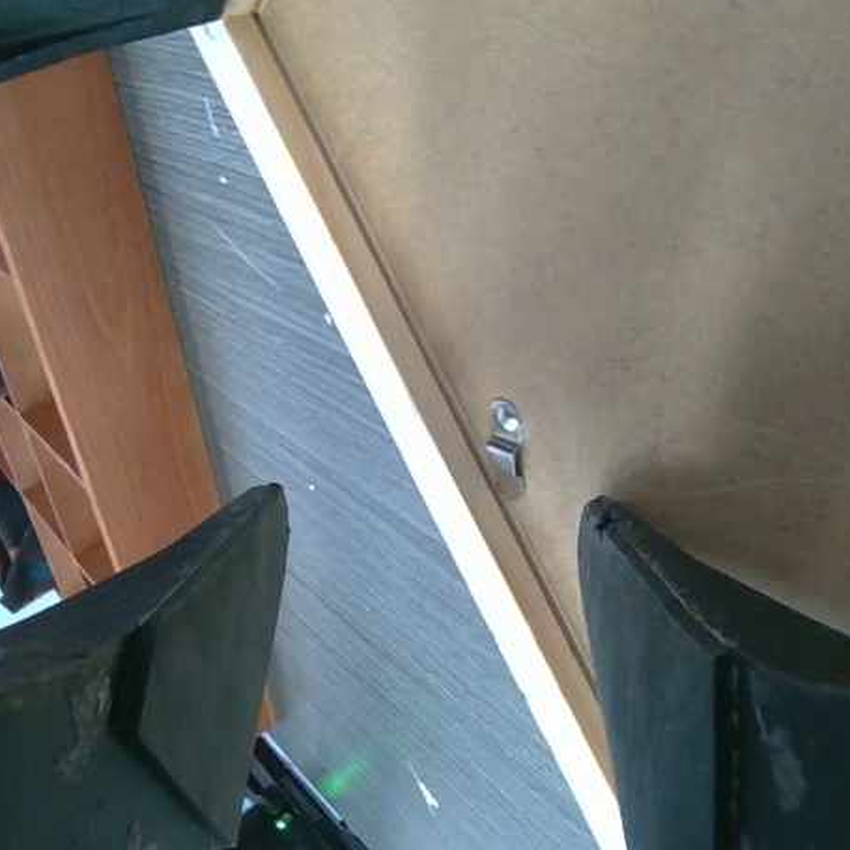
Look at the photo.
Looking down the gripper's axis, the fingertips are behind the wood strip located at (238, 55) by 82 millimeters.
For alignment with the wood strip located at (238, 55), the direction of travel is left.
